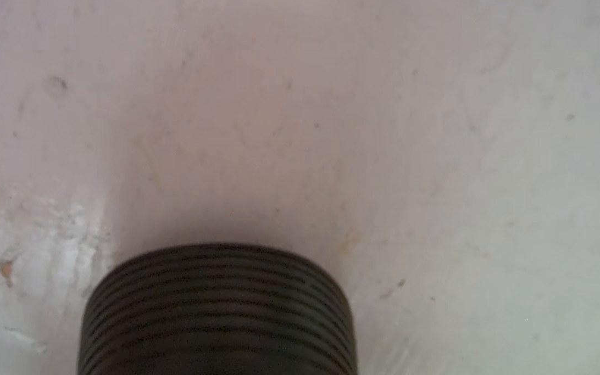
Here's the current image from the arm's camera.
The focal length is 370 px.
<question>What depth does the camera see the spot at (580, 62) at? (Unit: centimeters) Leave out the unit.</question>
<answer>8.1</answer>
<question>Please report the distance between the lens and the spot at (359, 116). (Unit: centimeters) Leave out the unit.</question>
<answer>7.6</answer>
<question>Does the spot at (368, 104) lie beyond 4 centimetres of the camera? True or false?</question>
<answer>True.</answer>
<question>How far is the spot at (359, 116) to the spot at (130, 107)? (Unit: centimeters) Leave out the unit.</question>
<answer>4.4</answer>
<question>Depth of the spot at (460, 58) from the viewer? (Unit: centimeters) Leave out the unit.</question>
<answer>7.6</answer>
<question>Distance of the spot at (134, 154) from the lens? (Unit: centimeters) Leave out the unit.</question>
<answer>6.8</answer>
<question>From the camera, how far is the spot at (25, 54)? (Unit: centimeters) Leave out the unit.</question>
<answer>5.8</answer>
